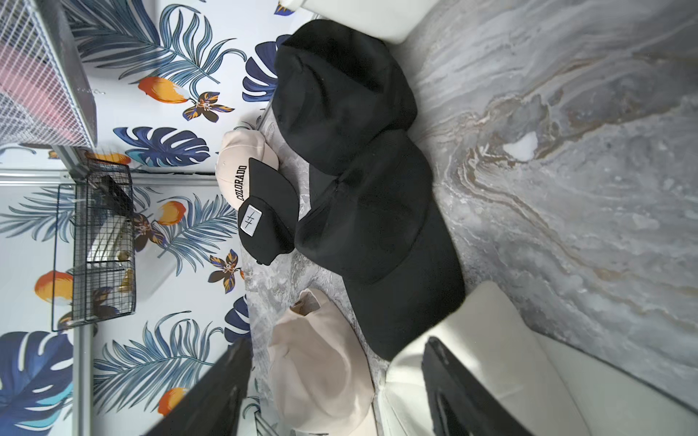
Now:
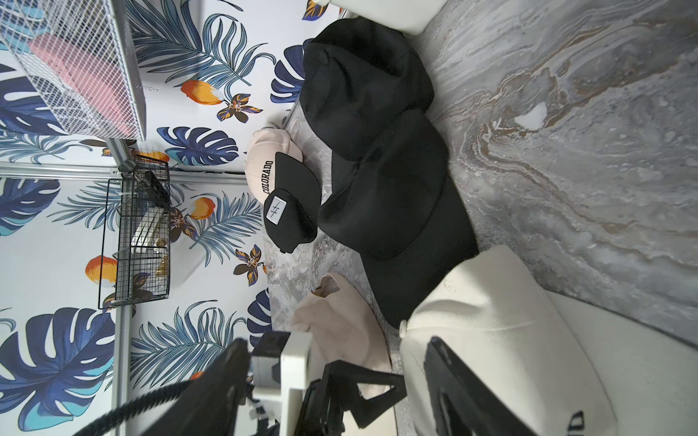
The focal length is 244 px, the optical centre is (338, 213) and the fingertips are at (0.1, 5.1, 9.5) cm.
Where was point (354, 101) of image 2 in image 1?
[331, 117]
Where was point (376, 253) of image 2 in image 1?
[356, 277]
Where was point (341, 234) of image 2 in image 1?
[319, 260]
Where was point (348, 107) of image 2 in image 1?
[325, 123]
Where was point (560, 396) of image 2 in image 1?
out of view
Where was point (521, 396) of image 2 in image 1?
out of view
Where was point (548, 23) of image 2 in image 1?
[540, 45]
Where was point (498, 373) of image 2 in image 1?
out of view
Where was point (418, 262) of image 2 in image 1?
[401, 289]
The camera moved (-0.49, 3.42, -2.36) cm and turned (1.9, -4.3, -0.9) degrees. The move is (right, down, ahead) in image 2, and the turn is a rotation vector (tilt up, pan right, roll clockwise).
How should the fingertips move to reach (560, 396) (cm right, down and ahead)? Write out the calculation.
Match in image 1: out of view, so can't triangulate
Estimated depth ≈ 14.0 cm
Right of the camera ≈ 12.8 cm
Down from the camera ≈ 9.8 cm
From the fingertips = (right, down, depth) − fingertips = (12.8, 9.8, 14.0) − (0.1, 5.1, 9.5) = (12.7, 4.7, 4.5) cm
Would the fingertips close on that exact spot? no
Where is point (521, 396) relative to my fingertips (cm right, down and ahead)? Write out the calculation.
Match in image 1: out of view, so can't triangulate
Estimated depth ≈ 14.0 cm
Right of the camera ≈ 10.5 cm
Down from the camera ≈ 9.8 cm
From the fingertips = (right, down, depth) − fingertips = (10.5, 9.8, 14.0) − (0.1, 5.1, 9.5) = (10.4, 4.7, 4.5) cm
Would the fingertips close on that exact spot? no
